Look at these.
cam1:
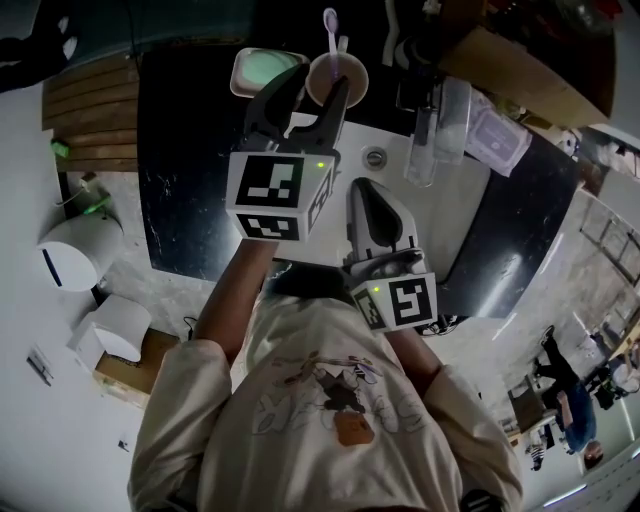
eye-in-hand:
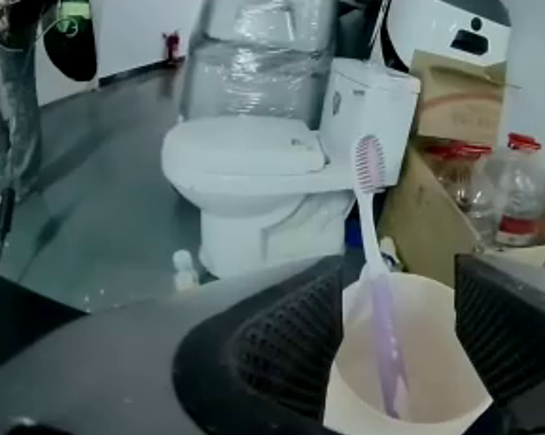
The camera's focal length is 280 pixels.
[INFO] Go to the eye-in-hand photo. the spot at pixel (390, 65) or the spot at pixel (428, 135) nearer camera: the spot at pixel (428, 135)
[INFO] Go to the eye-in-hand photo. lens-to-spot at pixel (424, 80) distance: 68 cm
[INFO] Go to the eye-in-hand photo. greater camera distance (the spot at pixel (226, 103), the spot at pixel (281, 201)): the spot at pixel (226, 103)
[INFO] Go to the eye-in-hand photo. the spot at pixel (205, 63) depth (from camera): 103 cm
